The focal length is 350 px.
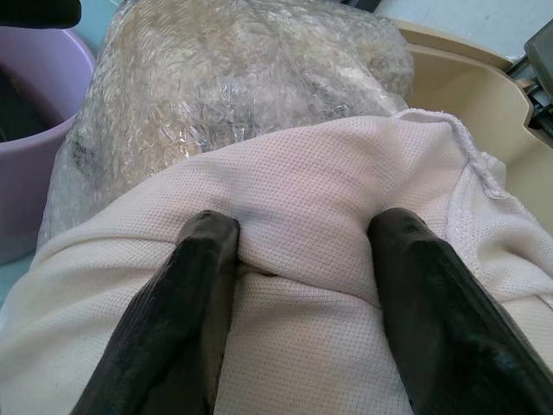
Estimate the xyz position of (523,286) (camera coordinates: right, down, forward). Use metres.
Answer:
(0.067, 0.023, 0.095)

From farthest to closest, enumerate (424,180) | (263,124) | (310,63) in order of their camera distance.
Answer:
(310,63) > (263,124) > (424,180)

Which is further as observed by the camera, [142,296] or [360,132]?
[360,132]

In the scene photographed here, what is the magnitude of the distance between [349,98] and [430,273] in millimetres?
96

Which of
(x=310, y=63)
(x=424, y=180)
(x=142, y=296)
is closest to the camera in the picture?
(x=142, y=296)

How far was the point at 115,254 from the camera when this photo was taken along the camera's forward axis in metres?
0.102

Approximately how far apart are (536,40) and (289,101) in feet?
1.148

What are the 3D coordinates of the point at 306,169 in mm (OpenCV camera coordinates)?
(8, -9, 91)

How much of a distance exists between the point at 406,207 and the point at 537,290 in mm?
40

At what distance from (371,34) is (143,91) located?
5.36 inches

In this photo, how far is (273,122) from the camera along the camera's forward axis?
0.131 meters

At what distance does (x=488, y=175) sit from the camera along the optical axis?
114 mm

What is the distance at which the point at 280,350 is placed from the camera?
0.268 feet

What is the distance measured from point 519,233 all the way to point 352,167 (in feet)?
0.183

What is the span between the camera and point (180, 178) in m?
0.109

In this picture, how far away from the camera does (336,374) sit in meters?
0.078

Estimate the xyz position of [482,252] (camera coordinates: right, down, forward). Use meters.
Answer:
(0.058, 0.014, 0.098)

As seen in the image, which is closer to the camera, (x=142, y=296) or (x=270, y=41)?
(x=142, y=296)

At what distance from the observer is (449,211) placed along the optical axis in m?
0.107

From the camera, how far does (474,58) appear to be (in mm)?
346

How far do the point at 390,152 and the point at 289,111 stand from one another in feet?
0.156

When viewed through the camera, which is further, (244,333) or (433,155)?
(433,155)

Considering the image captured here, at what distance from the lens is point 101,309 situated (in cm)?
9.8
